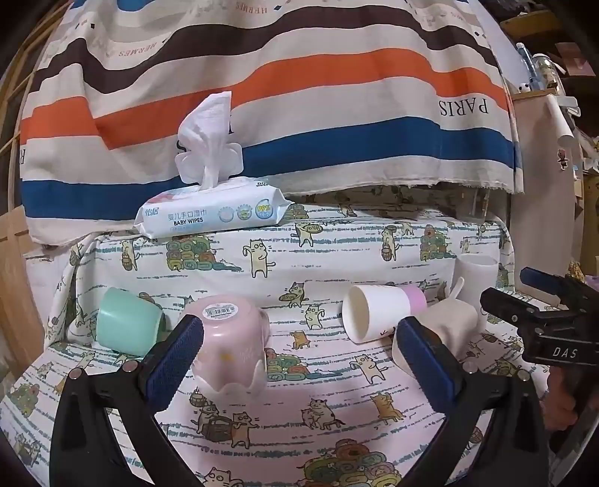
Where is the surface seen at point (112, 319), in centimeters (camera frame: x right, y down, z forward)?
(-24.8, 9.2, 22.3)

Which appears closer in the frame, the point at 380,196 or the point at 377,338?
the point at 377,338

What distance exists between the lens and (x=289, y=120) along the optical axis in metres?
0.330

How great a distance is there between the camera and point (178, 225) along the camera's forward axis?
26.9cm

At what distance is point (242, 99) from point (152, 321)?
361 millimetres

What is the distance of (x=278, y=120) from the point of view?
0.330 m

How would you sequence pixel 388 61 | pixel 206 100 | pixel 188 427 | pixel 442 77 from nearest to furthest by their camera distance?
pixel 188 427 < pixel 206 100 < pixel 388 61 < pixel 442 77

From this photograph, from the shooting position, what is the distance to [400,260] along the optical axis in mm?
341

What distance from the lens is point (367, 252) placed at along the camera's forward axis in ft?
1.080

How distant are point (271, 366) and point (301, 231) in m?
0.180

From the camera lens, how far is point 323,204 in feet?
1.406

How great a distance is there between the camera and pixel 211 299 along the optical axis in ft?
0.732

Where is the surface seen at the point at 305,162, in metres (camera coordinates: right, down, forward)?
(0.012, -0.145, 0.362)

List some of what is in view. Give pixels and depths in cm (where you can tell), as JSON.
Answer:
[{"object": "striped cloth", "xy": [300, 94], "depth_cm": 31.1}, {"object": "beige cup", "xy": [446, 330], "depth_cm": 18.8}, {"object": "tall white mug", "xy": [476, 277], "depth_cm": 24.9}, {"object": "mint cup", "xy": [127, 322], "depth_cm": 23.3}, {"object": "pink band", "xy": [416, 298]}, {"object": "pink cup", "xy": [234, 345], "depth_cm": 17.5}]

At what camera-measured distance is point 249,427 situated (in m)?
0.158

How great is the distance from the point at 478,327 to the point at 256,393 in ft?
1.050

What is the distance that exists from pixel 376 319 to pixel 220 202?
24.1cm

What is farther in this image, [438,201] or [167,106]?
[438,201]
